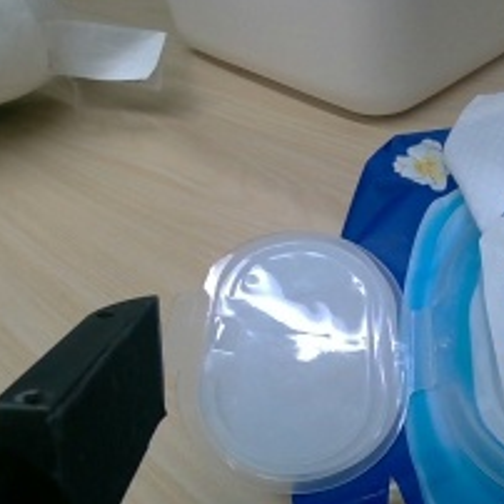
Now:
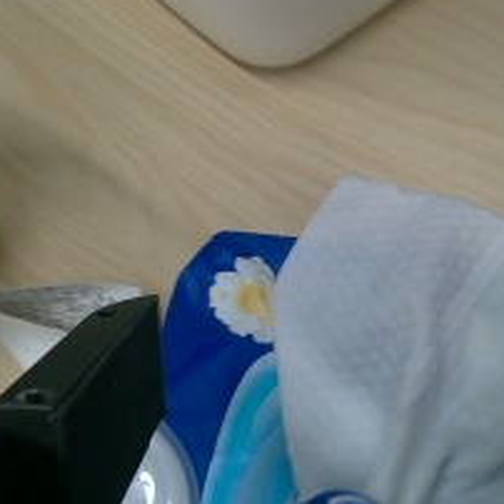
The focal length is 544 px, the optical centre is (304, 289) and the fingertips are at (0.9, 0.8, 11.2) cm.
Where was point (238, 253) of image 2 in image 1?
[409, 144]
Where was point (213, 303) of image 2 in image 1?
[397, 169]
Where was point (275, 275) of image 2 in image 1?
[443, 144]
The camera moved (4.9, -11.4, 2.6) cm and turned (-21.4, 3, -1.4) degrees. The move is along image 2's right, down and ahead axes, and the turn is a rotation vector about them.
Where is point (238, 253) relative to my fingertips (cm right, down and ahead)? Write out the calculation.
Same point in image 1: (409, 144)
Lens distortion: small
With the camera's turn undone = (409, 144) rotated by (21.4, -3, 1.4) degrees = (404, -105)
Shift in y = -105 − 253 = -358 px
Pixels from centre = -105 − 289 = -394 px
Depth = (focal length × move down − pixels from centre × move ahead) / shift = (544 × (-11.4) − (-394) × 2.6) / (-358) = (-6201.6 − (-1024.4)) / (-358) = -5177.2 / (-358) = 14.5 cm
Right of the camera = (x − centre x) × depth / focal length = (238 − 304) × 14.5 / 544 = -1.8 cm
Down from the camera = (y − centre y) × depth / focal length = (253 − 289) × 14.5 / 544 = -1.0 cm
From the fingertips = (right, down, depth) − fingertips = (-1.8, -1.0, 14.5) − (0.9, 0.8, 11.2) = (-2.7, -1.8, 3.3) cm
Between the fingers? no
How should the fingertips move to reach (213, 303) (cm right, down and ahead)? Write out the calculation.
Same point in image 1: (397, 169)
Lens distortion: small
With the camera's turn undone = (397, 169) rotated by (21.4, -3, 1.4) degrees = (387, -71)
Shift in y = -71 − 303 = -374 px
Pixels from centre = -71 − 289 = -360 px
Depth = (focal length × move down − pixels from centre × move ahead) / shift = (544 × (-11.4) − (-360) × 2.6) / (-374) = (-6201.6 − (-936)) / (-374) = -5265.6 / (-374) = 14.1 cm
Right of the camera = (x − centre x) × depth / focal length = (213 − 304) × 14.1 / 544 = -2.4 cm
Down from the camera = (y − centre y) × depth / focal length = (303 − 289) × 14.1 / 544 = 0.4 cm
From the fingertips = (right, down, depth) − fingertips = (-2.4, 0.4, 14.1) − (0.9, 0.8, 11.2) = (-3.3, -0.4, 2.9) cm
Between the fingers? no
